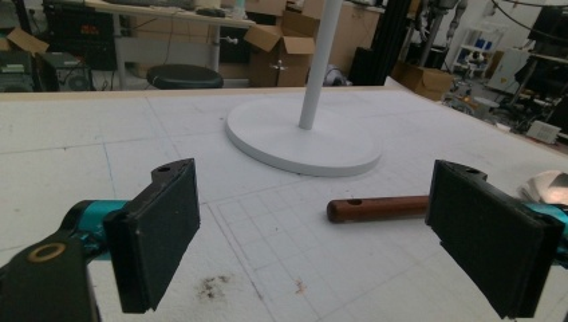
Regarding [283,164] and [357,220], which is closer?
[357,220]

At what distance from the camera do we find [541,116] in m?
2.93

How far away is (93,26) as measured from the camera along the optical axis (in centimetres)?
234.3

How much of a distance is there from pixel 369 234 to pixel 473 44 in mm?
5685

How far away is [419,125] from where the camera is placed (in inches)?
20.34

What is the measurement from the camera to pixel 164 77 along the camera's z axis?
1162 millimetres

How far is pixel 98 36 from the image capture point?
2.39 m

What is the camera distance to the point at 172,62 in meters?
1.94

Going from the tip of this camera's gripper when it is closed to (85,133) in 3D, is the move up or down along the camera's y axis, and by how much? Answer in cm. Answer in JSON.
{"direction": "up", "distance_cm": 3.7}

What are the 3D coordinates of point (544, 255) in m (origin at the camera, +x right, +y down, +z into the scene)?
(0.055, 0.020, 0.061)

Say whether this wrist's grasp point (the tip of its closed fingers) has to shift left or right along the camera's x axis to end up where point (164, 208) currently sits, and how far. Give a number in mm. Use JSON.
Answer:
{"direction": "left", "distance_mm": 40}

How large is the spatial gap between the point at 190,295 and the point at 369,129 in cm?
35.0

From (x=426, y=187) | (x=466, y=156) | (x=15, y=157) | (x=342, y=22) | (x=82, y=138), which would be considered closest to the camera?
(x=15, y=157)

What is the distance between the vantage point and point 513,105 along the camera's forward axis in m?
3.20

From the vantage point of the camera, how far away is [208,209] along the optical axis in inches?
9.44

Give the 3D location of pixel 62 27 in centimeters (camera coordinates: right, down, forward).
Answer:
(-177.0, -106.5, 230.2)

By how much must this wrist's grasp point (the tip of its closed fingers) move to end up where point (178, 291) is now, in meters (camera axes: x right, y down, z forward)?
(-0.073, 0.071, 0.060)

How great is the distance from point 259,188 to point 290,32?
2.53 m

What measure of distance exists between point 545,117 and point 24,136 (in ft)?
12.77

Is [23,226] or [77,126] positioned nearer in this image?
[23,226]

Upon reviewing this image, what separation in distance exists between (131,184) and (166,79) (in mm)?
1018

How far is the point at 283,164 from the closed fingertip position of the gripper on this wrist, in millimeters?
196

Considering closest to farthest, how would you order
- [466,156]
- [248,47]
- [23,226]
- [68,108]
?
[23,226], [68,108], [466,156], [248,47]

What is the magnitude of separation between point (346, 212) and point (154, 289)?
19.5 cm

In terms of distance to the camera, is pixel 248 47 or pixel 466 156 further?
pixel 248 47

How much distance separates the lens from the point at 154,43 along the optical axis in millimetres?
1845

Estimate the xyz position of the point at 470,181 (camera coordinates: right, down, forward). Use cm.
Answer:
(5.3, 0.6, 8.2)
